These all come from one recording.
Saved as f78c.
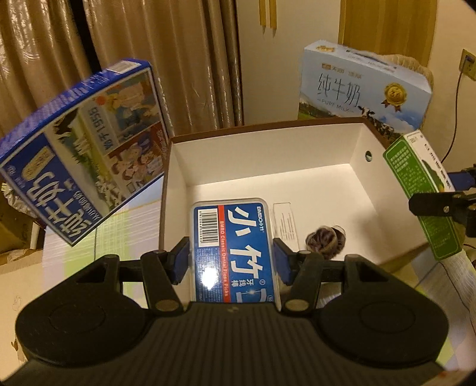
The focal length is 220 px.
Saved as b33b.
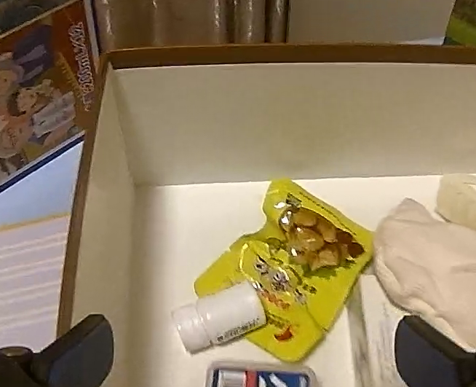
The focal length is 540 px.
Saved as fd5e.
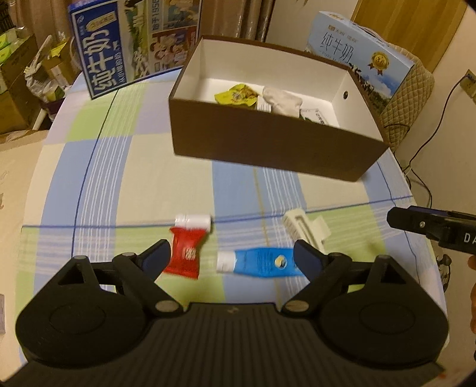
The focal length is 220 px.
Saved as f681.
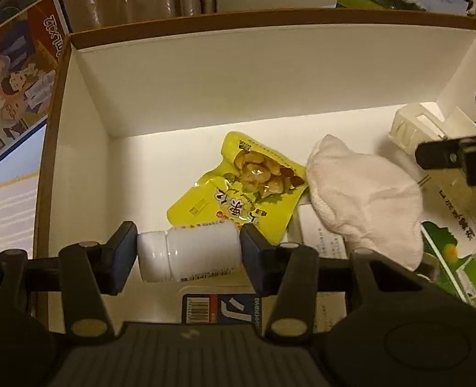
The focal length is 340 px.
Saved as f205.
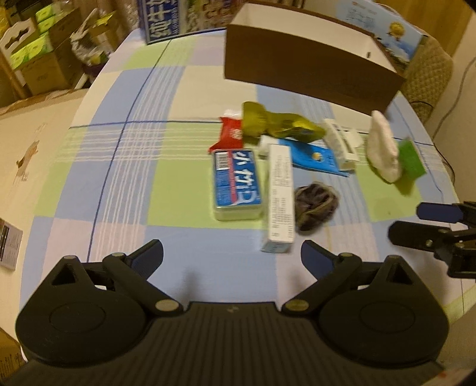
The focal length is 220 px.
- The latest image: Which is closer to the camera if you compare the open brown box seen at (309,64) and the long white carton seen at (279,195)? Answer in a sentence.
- Out of the open brown box seen at (309,64) and the long white carton seen at (279,195), closest to the camera is the long white carton.
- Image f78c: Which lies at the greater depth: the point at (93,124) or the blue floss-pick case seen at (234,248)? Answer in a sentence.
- Measured from the camera, the farther of the point at (93,124) and the blue floss-pick case seen at (234,248) is the point at (93,124).
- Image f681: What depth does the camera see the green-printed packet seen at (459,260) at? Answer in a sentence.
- The image puts the green-printed packet seen at (459,260) at a depth of 22.0 cm.
